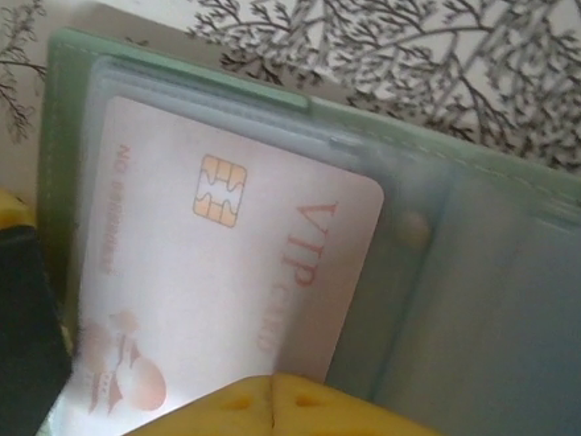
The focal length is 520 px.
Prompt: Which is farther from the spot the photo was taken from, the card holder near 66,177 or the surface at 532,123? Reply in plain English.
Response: the card holder near 66,177

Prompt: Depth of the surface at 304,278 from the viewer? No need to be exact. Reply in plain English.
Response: 9 centimetres or so.

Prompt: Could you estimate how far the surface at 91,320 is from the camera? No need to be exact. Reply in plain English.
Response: Approximately 12 centimetres.

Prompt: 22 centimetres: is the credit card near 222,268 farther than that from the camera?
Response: No.

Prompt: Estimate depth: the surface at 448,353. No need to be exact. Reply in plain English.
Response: The camera is 9 centimetres from the surface at 448,353.

